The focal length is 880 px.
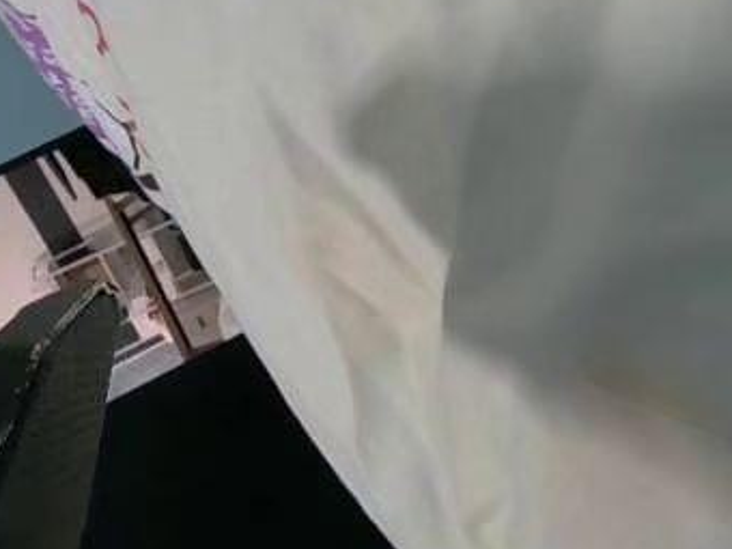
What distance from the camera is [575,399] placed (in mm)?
81

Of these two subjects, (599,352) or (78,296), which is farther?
(78,296)

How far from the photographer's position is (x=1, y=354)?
84 mm

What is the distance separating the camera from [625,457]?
0.245 feet

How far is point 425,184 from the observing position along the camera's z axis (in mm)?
109

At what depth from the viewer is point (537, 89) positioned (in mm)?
80

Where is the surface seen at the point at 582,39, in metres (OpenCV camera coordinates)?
(0.018, -0.020, 0.073)

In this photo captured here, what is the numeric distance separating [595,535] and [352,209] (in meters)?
0.07

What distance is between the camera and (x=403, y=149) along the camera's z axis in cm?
10.9

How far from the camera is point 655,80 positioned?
0.223 ft

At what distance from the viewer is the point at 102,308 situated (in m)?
0.10

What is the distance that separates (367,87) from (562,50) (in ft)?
0.12

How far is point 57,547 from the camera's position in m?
0.09

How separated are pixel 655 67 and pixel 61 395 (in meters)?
0.06

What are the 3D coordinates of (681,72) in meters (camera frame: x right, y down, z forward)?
(0.024, -0.015, 0.066)

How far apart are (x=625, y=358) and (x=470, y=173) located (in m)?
0.03

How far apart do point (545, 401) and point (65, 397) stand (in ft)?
0.16

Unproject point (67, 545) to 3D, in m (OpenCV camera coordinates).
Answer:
(-0.030, 0.027, 0.089)

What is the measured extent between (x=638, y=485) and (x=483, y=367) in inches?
1.10
